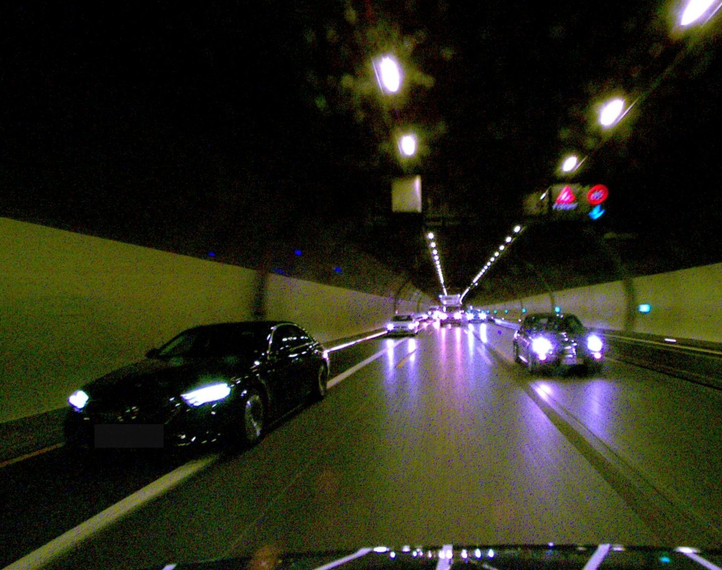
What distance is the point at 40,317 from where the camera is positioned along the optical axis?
343 inches

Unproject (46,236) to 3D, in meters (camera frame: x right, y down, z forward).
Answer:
(-4.89, -0.73, 8.69)

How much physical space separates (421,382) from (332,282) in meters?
15.5

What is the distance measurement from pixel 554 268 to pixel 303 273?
24607mm

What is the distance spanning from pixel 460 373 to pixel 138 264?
7684mm

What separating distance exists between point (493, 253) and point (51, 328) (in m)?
46.0

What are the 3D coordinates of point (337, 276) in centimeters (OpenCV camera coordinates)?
(-98, -43, 2615)

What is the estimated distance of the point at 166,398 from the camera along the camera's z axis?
533 cm

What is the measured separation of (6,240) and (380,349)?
14.1 m

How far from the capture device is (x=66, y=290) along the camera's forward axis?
9219mm

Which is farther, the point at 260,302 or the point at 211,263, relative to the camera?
the point at 260,302

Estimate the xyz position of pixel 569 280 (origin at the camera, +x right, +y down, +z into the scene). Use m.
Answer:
(17.20, -0.45, 35.30)

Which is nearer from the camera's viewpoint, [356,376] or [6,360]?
[6,360]

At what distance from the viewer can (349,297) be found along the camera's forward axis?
30.6m

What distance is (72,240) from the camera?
9.21 m

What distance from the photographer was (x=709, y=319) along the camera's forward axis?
15787mm

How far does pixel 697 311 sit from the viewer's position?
1662cm

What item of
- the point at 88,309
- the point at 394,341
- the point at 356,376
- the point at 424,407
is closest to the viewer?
the point at 424,407

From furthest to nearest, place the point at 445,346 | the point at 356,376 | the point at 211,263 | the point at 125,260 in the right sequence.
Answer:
1. the point at 445,346
2. the point at 211,263
3. the point at 356,376
4. the point at 125,260

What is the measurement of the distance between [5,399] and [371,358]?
10.7 meters

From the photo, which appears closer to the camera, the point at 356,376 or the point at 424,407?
the point at 424,407

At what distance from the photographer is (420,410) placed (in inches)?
300

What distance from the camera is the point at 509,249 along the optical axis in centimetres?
4285
